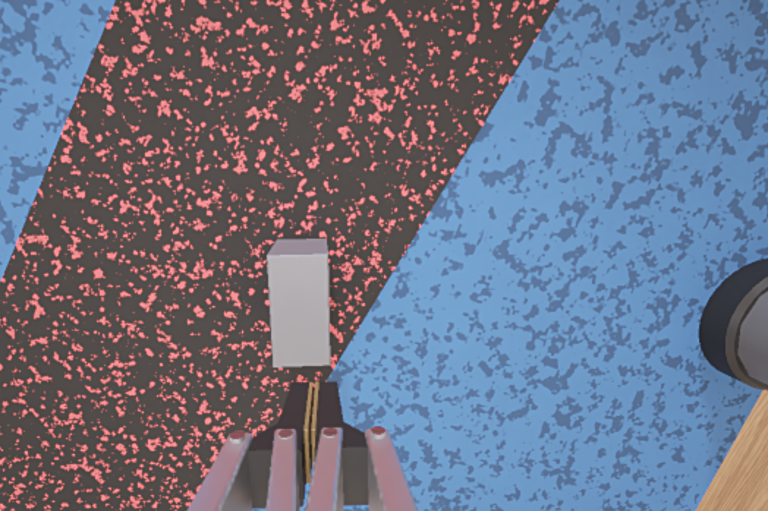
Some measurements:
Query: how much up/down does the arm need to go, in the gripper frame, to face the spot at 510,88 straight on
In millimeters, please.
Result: 148 mm up
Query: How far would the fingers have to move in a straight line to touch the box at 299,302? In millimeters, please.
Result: about 54 mm
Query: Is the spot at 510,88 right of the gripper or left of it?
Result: right
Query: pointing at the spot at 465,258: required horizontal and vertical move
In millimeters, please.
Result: 94 mm right and 45 mm up
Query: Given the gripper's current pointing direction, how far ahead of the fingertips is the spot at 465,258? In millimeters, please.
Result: about 97 mm
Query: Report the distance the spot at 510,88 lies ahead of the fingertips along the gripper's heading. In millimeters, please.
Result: about 94 mm
